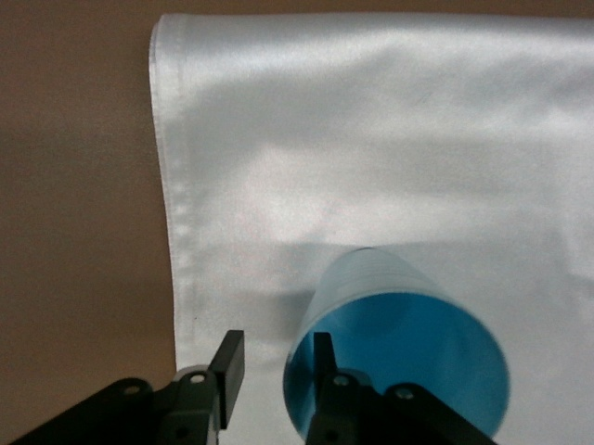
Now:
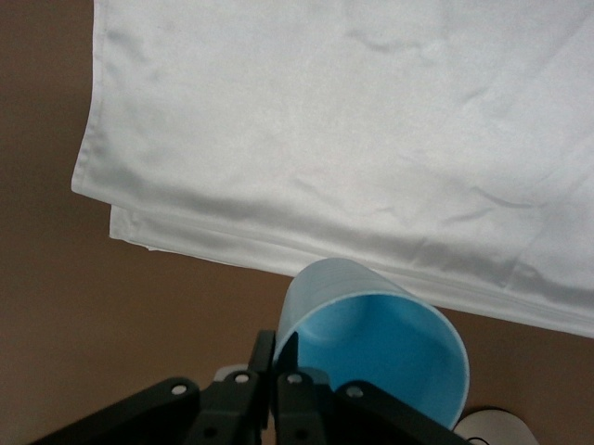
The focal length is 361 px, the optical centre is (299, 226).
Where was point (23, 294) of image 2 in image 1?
out of view
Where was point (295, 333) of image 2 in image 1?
on the gripper
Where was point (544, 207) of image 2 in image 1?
out of view
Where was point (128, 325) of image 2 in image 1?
out of view
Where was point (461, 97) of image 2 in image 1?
out of view
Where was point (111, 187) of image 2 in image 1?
out of view
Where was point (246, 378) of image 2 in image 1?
on the gripper
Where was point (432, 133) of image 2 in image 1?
out of view
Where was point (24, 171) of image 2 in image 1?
out of view
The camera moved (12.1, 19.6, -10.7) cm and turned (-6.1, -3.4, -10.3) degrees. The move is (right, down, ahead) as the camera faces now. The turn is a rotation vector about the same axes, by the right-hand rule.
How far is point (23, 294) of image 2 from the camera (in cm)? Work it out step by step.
Same point in image 1: out of view, so can't triangulate
Depth ~ 41.5 cm
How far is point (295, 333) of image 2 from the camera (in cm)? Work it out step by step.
Same point in image 1: it moves with the camera, so can't triangulate
Depth ~ 15.7 cm
